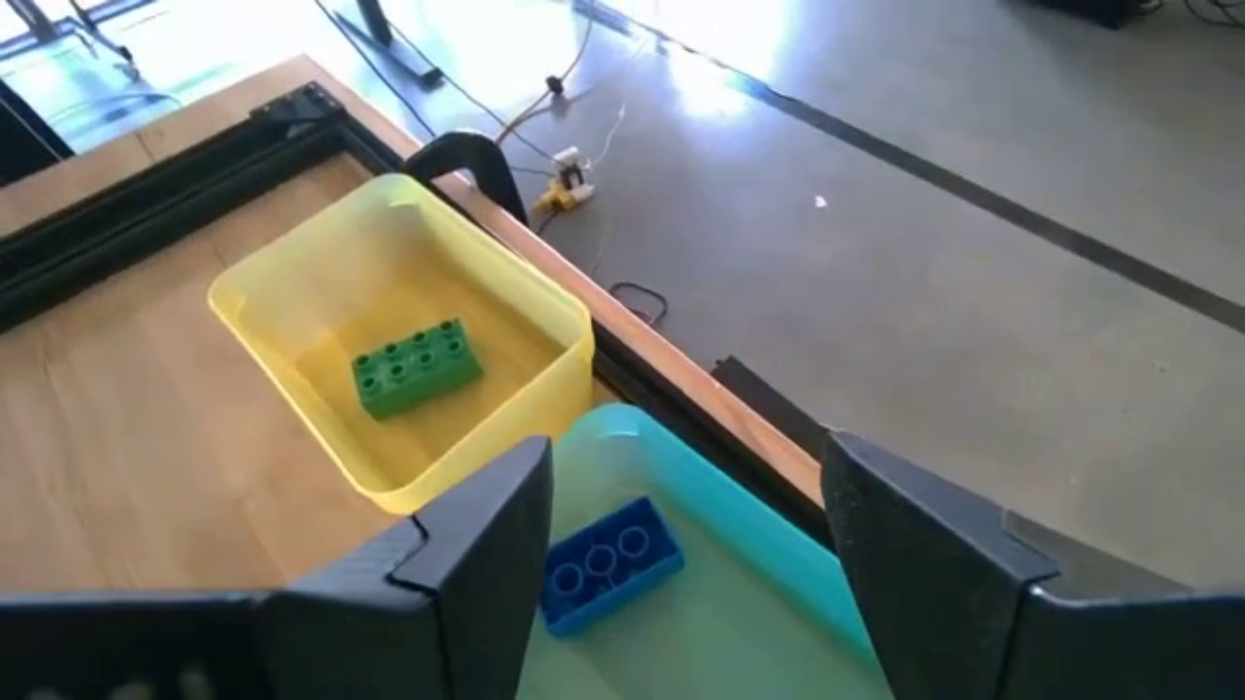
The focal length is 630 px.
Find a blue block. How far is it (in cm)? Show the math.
Position in the image: (607, 564)
Edge pixels: (579, 529), (622, 603)
Size in the image = √((622 − 579)² + (603 − 529)²) = 86 px
True size ≈ 3.6 cm
Distance from the camera = focal length × true size ÷ size in the image = 630 × 3.6 ÷ 86 = 26.4 cm
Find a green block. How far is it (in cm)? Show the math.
Position in the image: (415, 366)
Edge pixels: (358, 393), (469, 346)
Size in the image = √((469 − 358)² + (393 − 346)²) = 121 px
True size ≈ 6.3 cm
Distance from the camera = focal length × true size ÷ size in the image = 630 × 6.3 ÷ 121 = 32.8 cm
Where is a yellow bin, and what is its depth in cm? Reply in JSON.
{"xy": [312, 292], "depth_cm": 38.0}
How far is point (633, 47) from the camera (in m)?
2.253
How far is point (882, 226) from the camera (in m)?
1.623
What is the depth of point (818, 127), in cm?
189.2
